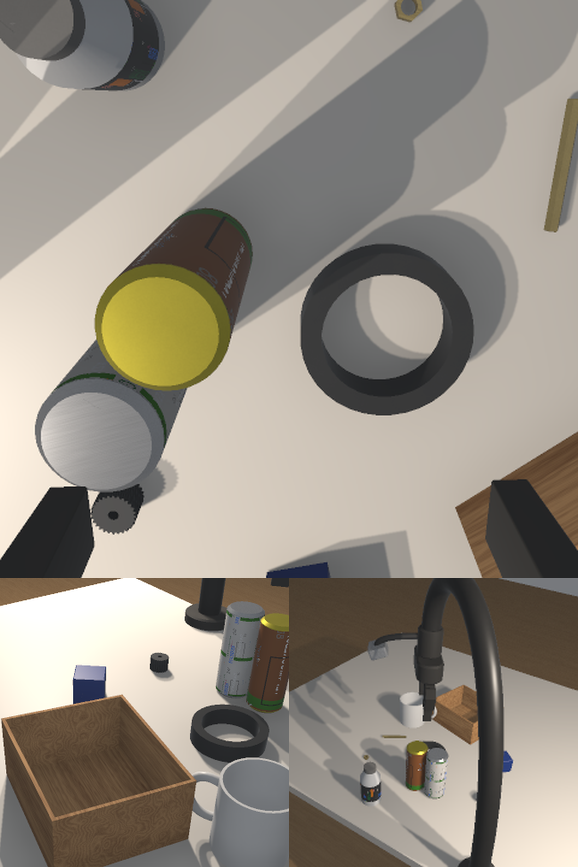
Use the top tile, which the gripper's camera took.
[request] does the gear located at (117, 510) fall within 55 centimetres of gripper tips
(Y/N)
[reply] Y.
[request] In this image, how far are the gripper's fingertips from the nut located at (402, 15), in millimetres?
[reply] Looks like 264 millimetres.
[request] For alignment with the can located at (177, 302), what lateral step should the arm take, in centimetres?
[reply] Should be 4.2 centimetres left.
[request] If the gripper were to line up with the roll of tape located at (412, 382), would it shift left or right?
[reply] From what I can see, right.
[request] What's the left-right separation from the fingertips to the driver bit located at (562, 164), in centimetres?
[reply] 15.4 centimetres right, approximately.
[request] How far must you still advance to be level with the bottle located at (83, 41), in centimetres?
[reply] Roughly 12.5 centimetres ahead of the tips.
